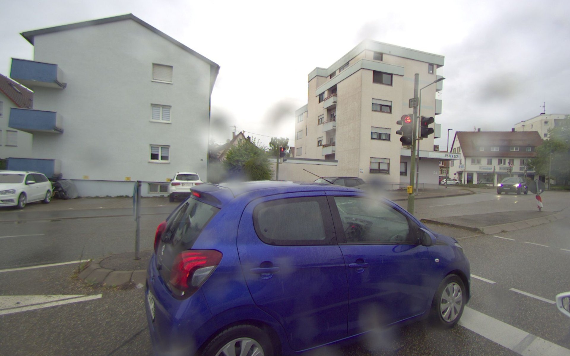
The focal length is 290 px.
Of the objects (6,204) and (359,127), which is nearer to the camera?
(6,204)

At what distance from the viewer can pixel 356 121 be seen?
29.6m

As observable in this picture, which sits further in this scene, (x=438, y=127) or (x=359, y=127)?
(x=438, y=127)

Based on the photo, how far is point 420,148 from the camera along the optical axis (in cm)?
3223

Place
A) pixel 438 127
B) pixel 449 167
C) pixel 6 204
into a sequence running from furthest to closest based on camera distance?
pixel 449 167
pixel 438 127
pixel 6 204

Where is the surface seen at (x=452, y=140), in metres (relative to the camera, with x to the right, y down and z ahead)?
(42.14, -9.62, 74.32)

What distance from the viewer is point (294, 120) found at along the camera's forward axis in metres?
52.1

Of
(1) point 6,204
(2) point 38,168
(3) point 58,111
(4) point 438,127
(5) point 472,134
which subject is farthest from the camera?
(5) point 472,134

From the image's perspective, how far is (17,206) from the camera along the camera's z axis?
11414 millimetres

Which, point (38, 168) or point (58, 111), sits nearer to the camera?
point (38, 168)

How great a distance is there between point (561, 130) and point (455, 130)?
2011cm

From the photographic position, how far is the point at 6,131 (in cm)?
2961

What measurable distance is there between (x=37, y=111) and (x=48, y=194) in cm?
543

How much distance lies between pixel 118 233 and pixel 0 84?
2509 centimetres

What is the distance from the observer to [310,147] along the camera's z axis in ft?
132

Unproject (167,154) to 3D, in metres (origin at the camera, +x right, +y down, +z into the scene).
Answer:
(-8.17, -1.71, 20.02)

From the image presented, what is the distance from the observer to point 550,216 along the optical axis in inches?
448

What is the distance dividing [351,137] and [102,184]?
22.4m

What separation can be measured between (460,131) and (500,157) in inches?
411

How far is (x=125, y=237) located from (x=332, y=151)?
2367 centimetres

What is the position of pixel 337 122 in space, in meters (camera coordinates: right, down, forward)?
(5.71, -6.28, 33.30)

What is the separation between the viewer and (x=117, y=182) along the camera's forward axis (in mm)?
18992

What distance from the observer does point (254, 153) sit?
1788cm
